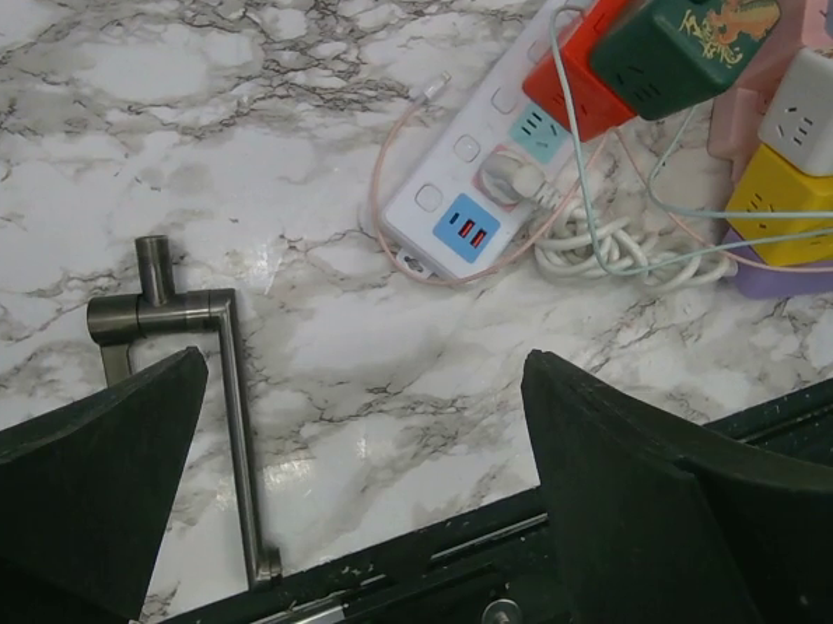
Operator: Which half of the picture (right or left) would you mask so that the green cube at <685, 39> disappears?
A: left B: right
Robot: B
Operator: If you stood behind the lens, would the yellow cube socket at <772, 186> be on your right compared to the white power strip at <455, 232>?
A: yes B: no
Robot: A
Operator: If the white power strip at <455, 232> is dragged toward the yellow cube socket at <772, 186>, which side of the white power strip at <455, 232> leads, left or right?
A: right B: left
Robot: A
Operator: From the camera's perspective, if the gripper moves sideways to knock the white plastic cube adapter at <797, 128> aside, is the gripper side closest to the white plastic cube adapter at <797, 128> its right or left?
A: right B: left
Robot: A
